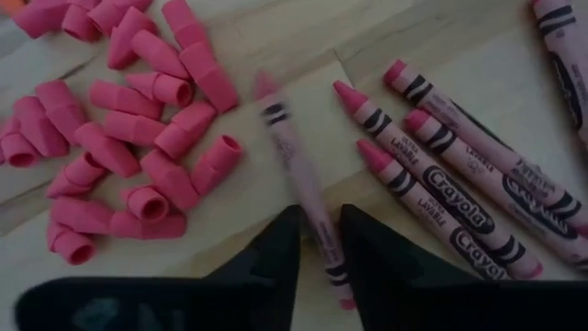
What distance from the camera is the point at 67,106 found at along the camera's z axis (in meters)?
0.107

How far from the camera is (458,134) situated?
10.1cm

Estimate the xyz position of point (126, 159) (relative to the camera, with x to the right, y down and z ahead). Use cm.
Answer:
(-6.2, -0.3, 10.9)

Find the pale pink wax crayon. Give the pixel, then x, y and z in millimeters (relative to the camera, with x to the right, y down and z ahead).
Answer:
[299,175], at (1, 3, 106)

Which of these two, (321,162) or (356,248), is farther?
(321,162)

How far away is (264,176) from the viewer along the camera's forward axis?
0.362ft

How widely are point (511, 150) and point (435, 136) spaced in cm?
2.6

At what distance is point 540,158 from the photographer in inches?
3.96

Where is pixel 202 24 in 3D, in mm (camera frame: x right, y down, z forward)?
(-36, -55, 113)

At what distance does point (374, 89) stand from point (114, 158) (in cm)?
9.6

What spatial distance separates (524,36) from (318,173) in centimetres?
8.5

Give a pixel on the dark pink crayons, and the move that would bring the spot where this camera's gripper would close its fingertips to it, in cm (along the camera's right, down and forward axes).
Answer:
(441,184), offset (3.9, -1.3, -0.9)

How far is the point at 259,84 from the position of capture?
0.362 ft

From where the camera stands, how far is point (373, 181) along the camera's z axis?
106 millimetres

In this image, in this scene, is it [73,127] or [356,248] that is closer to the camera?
[356,248]

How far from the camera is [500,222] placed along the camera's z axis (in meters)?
0.101

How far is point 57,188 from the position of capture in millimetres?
108
